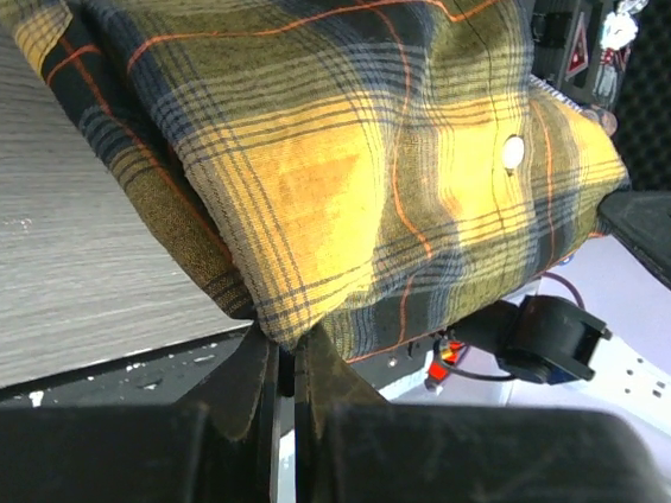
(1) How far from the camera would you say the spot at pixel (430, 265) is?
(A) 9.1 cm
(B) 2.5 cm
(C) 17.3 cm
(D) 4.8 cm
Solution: C
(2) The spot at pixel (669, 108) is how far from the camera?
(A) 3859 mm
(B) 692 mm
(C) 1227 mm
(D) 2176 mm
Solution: B
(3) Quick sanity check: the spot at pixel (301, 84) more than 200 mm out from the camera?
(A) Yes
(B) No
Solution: B
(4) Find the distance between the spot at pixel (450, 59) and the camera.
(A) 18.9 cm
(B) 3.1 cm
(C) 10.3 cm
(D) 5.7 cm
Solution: A
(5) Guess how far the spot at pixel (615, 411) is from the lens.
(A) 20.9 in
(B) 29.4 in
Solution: A
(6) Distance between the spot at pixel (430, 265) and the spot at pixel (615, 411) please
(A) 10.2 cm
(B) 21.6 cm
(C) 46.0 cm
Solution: C
